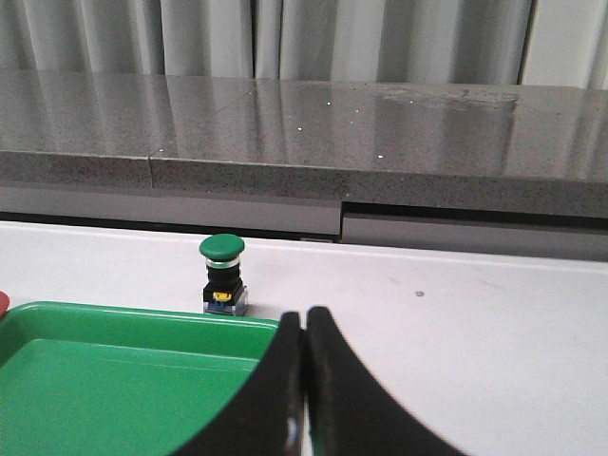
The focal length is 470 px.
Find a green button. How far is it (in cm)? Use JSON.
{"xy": [220, 247], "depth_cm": 39.2}
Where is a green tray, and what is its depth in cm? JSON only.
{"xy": [100, 380], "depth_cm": 35.5}
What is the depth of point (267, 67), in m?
0.98
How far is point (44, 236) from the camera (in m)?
0.57
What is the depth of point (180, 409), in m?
0.33
